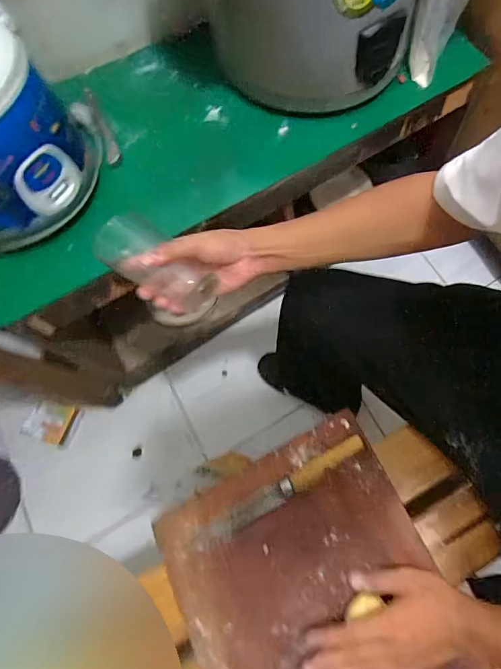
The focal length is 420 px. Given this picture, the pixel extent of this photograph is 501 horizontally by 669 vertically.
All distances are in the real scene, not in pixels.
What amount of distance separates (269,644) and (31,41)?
931 mm

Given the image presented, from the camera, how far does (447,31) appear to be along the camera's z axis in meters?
0.62

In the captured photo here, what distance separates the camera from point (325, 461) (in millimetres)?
543

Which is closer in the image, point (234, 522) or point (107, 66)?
point (234, 522)

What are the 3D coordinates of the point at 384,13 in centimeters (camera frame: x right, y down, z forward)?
(20.1, -48.2, 53.0)

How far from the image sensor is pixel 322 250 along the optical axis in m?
0.46

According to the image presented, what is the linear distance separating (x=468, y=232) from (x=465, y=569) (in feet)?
1.36

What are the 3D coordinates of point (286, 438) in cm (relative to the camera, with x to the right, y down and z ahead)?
(11.2, 24.9, 111.3)

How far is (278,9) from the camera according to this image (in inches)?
20.91

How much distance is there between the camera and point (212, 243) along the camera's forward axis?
47.7 centimetres

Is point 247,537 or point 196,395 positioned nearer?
point 247,537

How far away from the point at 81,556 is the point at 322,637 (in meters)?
0.63

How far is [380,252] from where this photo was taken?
1.466ft

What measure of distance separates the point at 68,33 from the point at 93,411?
836 millimetres

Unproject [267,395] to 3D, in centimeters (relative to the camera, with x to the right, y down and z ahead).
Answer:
(6.5, 14.4, 114.2)

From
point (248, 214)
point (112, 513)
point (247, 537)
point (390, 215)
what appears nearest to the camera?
point (390, 215)

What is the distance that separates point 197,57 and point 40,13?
24.6 cm

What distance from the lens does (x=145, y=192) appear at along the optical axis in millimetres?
831

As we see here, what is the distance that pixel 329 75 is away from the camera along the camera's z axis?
25.02 inches

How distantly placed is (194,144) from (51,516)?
873mm

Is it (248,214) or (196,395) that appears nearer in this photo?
(248,214)

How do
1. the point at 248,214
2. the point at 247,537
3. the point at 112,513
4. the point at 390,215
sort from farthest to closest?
1. the point at 112,513
2. the point at 248,214
3. the point at 247,537
4. the point at 390,215

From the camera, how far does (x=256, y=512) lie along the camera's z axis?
1.844 ft
